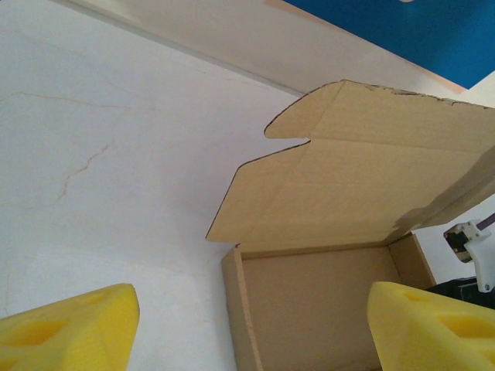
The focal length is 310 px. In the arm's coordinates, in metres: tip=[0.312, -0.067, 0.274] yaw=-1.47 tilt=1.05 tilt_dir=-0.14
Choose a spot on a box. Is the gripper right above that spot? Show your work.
Box: at (320, 214)
Going straight down, the gripper lands at: (151, 349)
Gap right in the image ≈ 0.132 m
Gap up in the image ≈ 0.116 m
Image right, in the arm's axes = (cos(yaw), sin(yaw)) = (cos(-1.47), sin(-1.47)) = (0.101, -0.995)
Image up, in the arm's axes = (-sin(yaw), cos(yaw)) = (0.995, 0.101)
Move = gap right * image right + gap up * image up = 0.132 * (0.101, -0.995) + 0.116 * (0.995, 0.101) = (0.129, -0.120) m
Goal = tip + move = (0.312, -0.067) + (0.129, -0.120) = (0.441, -0.187) m
Distance to move = sqrt(0.129^2 + (-0.120)^2) = 0.176 m
Lined up (within 0.02 m)? 0.176 >= 0.02, so no
